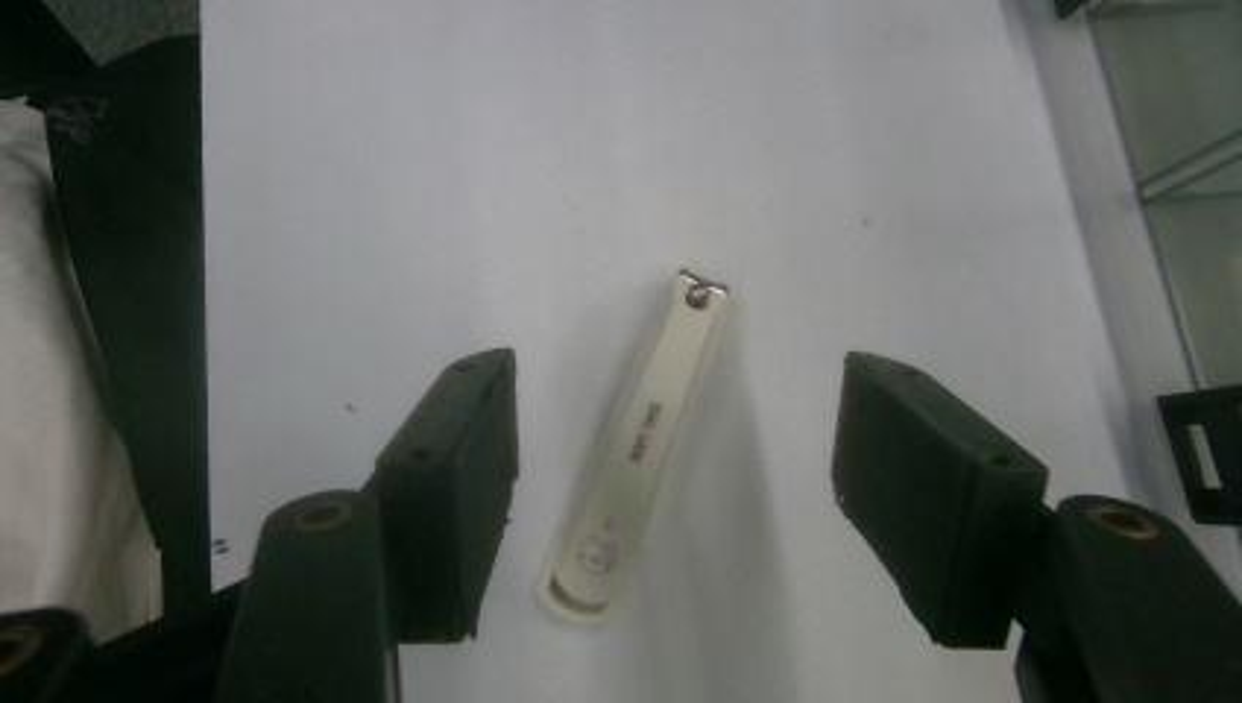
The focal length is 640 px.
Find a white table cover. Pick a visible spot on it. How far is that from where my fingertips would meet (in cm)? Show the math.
Where the fingertips would meet: at (670, 388), depth ~ 11.2 cm
White table cover: at (440, 177), depth ~ 14.1 cm
Ahead = object depth - fingertip depth = 14.1 - 11.2 = 2.9 cm
Right of the fingertips ~ -4.9 cm
Down from the fingertips ~ -4.5 cm
Distance = sqrt(ahead**2 + right**2 + down**2) = sqrt(2.9**2 + (-4.9)**2 + (-4.5)**2) = 7.3 cm
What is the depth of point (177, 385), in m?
0.200
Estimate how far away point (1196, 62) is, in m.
0.127
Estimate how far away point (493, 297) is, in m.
0.137
